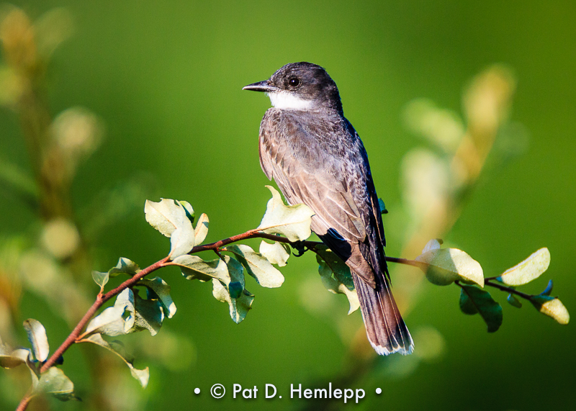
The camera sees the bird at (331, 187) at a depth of 0.434 metres.
